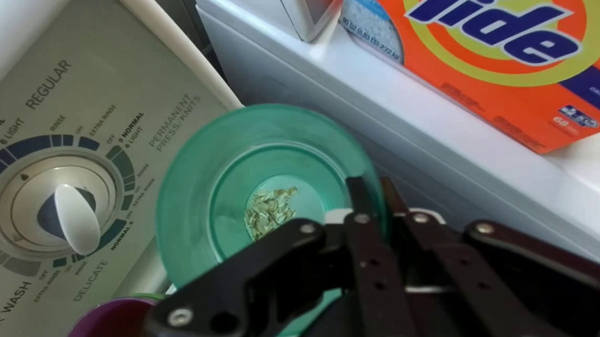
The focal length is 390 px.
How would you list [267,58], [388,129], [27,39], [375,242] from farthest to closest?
[267,58]
[388,129]
[27,39]
[375,242]

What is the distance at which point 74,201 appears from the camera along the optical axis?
0.221m

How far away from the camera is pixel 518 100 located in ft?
0.994

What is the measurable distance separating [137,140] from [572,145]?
37.2 centimetres

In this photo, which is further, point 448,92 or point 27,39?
point 448,92

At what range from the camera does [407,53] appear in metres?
0.336

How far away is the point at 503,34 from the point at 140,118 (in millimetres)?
248

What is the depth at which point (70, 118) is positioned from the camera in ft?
0.720

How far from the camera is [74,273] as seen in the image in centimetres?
25.7

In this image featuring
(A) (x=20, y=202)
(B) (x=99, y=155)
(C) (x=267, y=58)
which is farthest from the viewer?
(C) (x=267, y=58)

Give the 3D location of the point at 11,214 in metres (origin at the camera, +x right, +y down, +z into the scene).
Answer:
(-0.162, 0.026, 0.216)

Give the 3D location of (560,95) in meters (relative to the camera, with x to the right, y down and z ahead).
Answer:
(0.185, -0.052, 0.274)

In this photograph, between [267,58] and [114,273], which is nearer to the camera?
[114,273]

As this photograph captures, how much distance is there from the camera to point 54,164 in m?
0.222

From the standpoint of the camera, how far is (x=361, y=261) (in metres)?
0.098

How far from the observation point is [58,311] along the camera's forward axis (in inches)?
10.22

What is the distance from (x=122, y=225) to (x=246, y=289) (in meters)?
0.210

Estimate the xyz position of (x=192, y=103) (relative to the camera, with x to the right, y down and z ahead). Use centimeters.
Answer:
(-7.7, -4.7, 27.4)

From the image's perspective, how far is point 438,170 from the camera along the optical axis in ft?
1.301

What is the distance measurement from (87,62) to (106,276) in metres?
0.155

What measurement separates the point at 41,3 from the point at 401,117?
27.8 cm

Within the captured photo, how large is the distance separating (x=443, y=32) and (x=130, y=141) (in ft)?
0.781

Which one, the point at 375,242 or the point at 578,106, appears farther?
the point at 578,106
